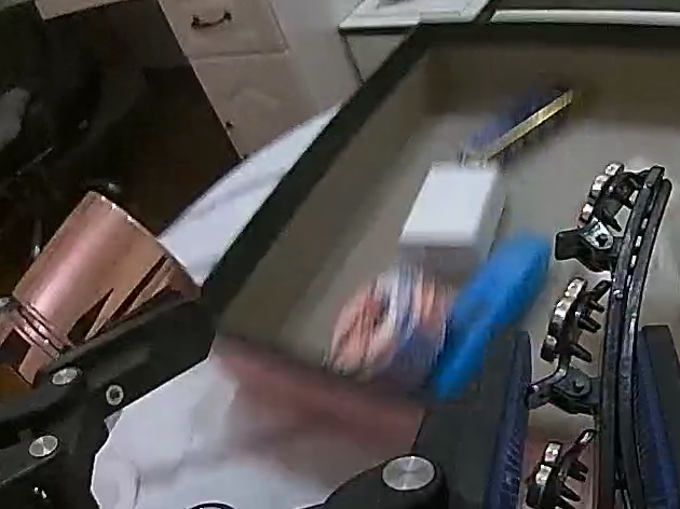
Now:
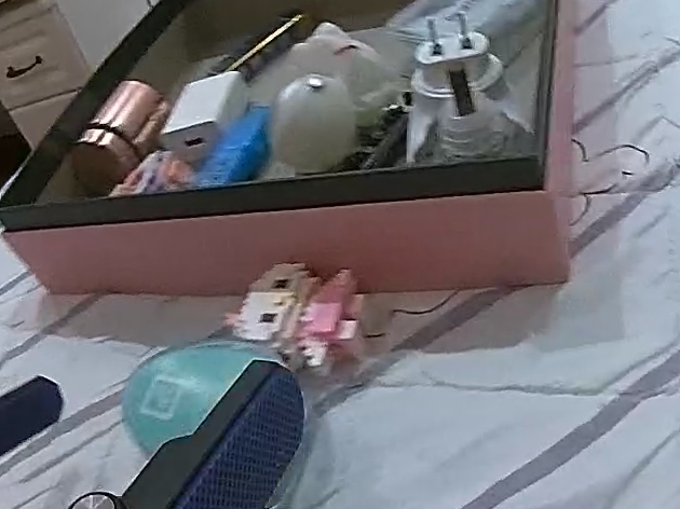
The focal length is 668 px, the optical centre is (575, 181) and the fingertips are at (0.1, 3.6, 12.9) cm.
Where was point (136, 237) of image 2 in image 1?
[384, 403]
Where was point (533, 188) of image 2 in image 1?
out of view
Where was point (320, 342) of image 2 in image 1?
out of view
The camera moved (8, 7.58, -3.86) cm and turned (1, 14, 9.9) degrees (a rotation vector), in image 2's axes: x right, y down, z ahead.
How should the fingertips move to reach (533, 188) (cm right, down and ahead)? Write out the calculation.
Match in image 1: out of view, so can't triangulate
Depth ≈ 21.4 cm
Right of the camera = (x − centre x) × depth ÷ focal length = (533 − 575) × 21.4 ÷ 668 = -1.3 cm
Down from the camera = (y − centre y) × depth ÷ focal length = (188 − 181) × 21.4 ÷ 668 = 0.2 cm
From the fingertips = (right, down, depth) − fingertips = (-1.3, 0.2, 21.4) − (0.1, 3.6, 12.9) = (-1.4, -3.4, 8.5) cm
If I closed now, would that point be between the fingertips? no
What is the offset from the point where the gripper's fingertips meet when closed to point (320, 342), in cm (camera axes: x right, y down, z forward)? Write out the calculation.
Match in image 1: out of view, so can't triangulate
Depth ≈ 21.6 cm
Right of the camera ≈ -8.9 cm
Down from the camera ≈ 5.6 cm
From the fingertips = (right, down, depth) − fingertips = (-8.9, 5.6, 21.6) − (0.1, 3.6, 12.9) = (-9.0, 2.0, 8.7) cm
If I closed now, would that point be between the fingertips? no
